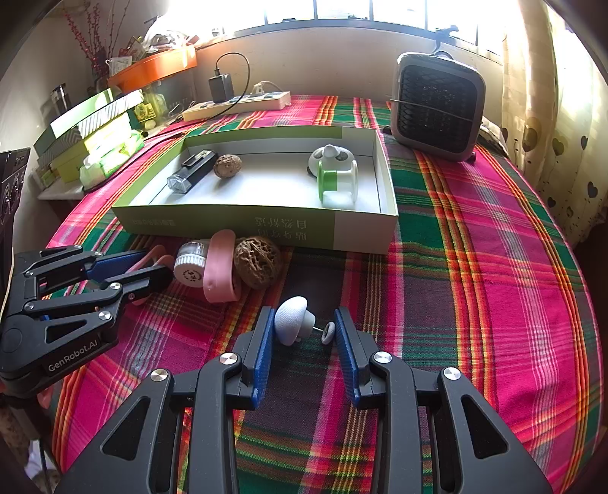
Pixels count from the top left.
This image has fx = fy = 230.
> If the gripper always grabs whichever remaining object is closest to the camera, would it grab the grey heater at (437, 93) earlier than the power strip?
yes
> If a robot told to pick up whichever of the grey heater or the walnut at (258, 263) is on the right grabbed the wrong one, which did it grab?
the walnut
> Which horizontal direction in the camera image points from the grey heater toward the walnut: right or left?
left
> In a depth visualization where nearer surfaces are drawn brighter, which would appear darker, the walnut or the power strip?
the power strip
